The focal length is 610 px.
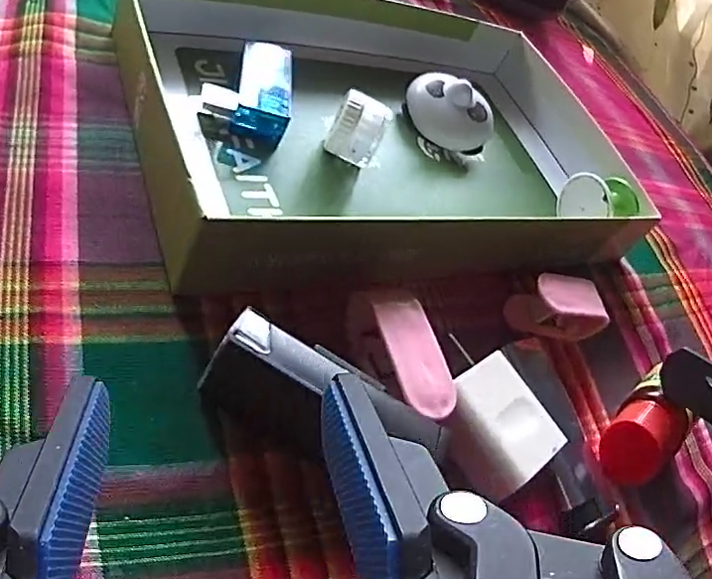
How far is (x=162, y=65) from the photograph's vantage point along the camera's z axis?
0.24m

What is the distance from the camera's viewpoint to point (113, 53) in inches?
9.09

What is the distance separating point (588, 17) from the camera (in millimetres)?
587

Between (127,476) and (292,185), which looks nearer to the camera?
(127,476)

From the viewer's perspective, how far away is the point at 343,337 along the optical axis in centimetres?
19.8

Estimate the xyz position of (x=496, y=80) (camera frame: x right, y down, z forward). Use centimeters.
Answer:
(9.2, -12.6, 36.1)

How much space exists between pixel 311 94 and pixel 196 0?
6.8 centimetres

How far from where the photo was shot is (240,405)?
6.15 inches

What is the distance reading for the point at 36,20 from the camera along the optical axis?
0.22m

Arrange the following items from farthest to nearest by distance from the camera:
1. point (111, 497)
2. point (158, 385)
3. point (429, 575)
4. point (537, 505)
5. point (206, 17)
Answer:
point (206, 17) > point (537, 505) > point (158, 385) > point (111, 497) > point (429, 575)

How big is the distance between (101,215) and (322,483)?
0.354 ft

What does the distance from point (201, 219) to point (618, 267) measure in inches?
9.18

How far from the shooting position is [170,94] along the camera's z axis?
0.746 ft

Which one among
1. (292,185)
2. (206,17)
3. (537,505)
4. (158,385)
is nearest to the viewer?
(158,385)

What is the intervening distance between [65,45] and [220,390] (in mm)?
167

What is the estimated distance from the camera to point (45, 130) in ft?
0.63

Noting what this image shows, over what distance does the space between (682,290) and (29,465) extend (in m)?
0.34

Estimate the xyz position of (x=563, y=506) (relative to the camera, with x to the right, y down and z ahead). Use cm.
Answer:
(7.4, 7.3, 19.3)

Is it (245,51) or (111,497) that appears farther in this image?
(245,51)

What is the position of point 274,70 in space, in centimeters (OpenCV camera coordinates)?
(-3.1, -9.0, 23.9)

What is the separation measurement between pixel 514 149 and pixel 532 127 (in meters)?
0.04

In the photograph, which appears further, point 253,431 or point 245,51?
point 245,51

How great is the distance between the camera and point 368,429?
0.10 meters
